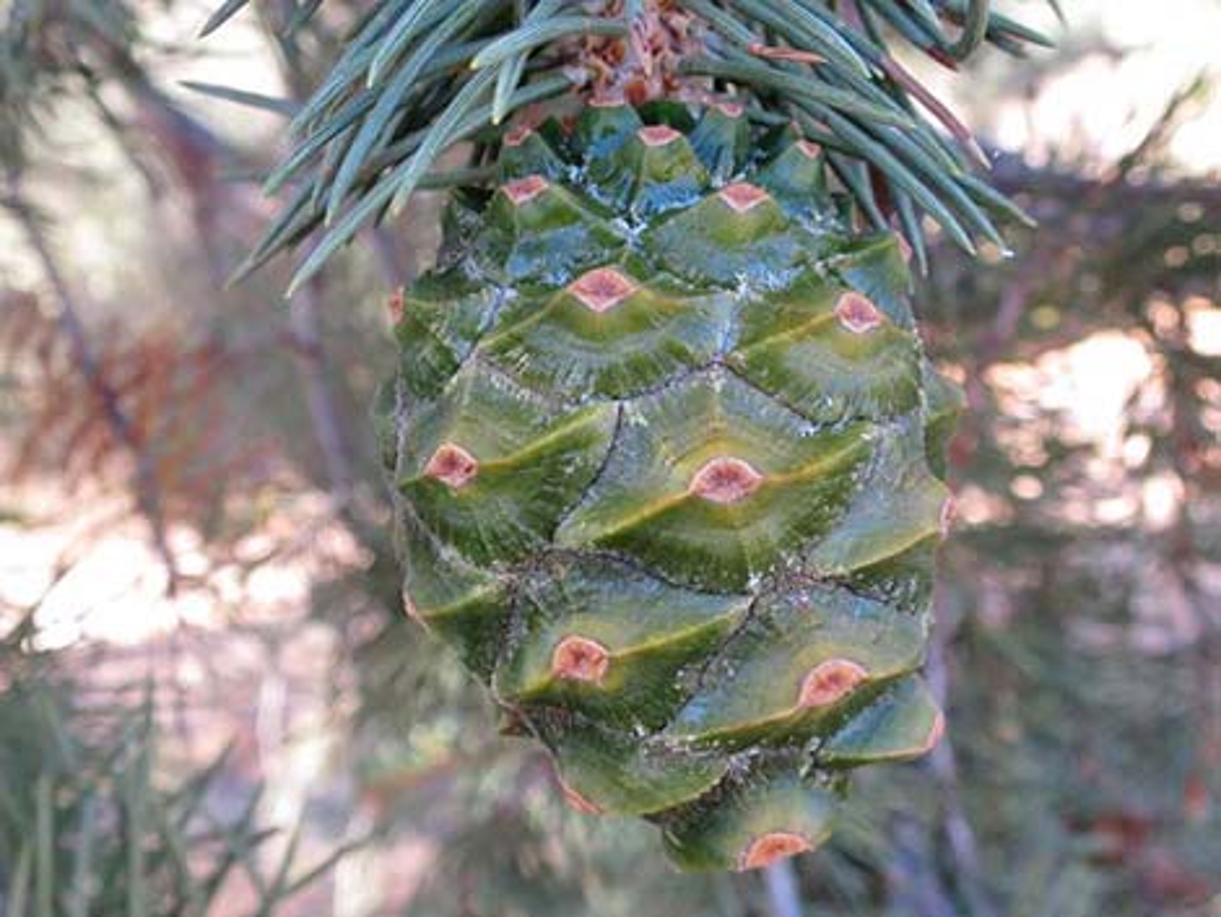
### What's the green pine cone's width?
A: 1 inch B: 2 inches
B: 2 inches

